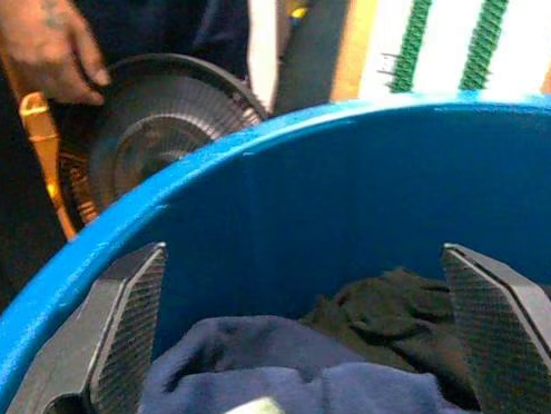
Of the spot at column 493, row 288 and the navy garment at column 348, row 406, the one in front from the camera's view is the spot at column 493, row 288.
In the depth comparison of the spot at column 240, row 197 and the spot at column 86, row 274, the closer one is the spot at column 86, row 274.
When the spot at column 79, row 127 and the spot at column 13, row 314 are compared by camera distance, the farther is the spot at column 79, row 127.
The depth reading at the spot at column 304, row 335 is 20.4 cm.
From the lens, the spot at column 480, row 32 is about 27.3 cm away.
